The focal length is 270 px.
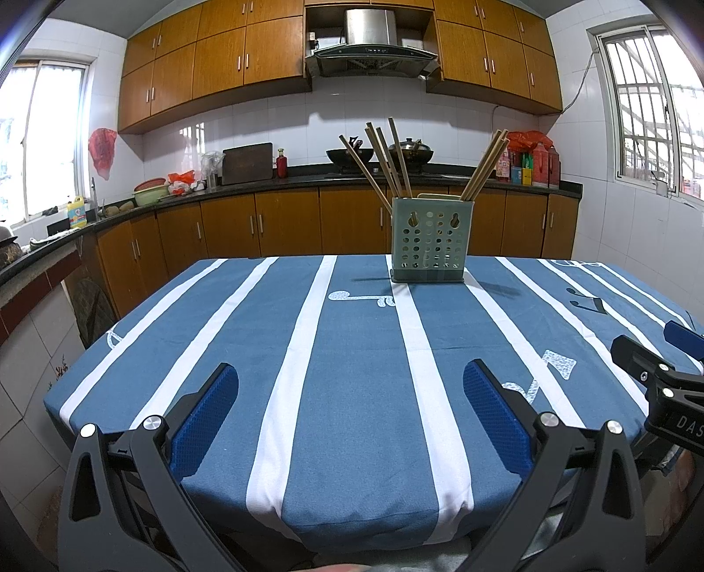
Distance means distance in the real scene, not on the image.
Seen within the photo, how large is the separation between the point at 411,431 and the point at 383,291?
0.856 feet

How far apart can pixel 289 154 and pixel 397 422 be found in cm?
208.4

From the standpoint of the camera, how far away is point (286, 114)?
1757 millimetres

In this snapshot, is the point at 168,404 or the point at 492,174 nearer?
the point at 168,404

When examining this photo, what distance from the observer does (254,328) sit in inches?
13.19

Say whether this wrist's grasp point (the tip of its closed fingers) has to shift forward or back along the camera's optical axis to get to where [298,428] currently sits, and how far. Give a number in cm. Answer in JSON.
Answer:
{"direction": "forward", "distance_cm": 6.6}

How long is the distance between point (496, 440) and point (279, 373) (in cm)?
22.5

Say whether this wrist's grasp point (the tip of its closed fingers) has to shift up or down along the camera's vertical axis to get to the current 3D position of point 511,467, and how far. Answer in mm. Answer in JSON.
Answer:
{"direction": "down", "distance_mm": 21}

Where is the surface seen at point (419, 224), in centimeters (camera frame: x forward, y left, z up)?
(41.4, -10.8, 9.7)

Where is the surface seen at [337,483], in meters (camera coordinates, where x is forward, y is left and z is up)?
(0.151, 0.009, -0.137)

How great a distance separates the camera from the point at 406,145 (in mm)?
1584

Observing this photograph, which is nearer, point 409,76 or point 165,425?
point 165,425

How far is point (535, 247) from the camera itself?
1.624m

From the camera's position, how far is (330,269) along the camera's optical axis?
0.521 m

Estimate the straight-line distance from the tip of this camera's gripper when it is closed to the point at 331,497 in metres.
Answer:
0.108

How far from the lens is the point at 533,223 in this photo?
1552 millimetres

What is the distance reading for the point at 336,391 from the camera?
0.780ft

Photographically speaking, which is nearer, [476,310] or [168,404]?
[168,404]

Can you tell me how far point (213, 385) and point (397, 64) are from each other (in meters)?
2.081

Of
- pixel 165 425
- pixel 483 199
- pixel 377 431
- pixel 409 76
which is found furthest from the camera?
pixel 409 76

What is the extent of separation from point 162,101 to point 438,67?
6.602ft

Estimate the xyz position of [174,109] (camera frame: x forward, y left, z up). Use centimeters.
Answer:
(139.9, 133.7, 132.7)

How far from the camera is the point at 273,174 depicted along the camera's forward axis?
1.919m

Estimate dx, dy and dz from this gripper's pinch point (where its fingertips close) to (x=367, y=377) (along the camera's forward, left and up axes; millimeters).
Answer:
(124, -16, -55)

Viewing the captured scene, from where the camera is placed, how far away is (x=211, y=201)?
1.454 m

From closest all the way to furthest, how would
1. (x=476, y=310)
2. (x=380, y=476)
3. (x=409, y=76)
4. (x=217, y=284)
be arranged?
(x=380, y=476) < (x=476, y=310) < (x=217, y=284) < (x=409, y=76)

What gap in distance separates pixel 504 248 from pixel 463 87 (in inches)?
48.12
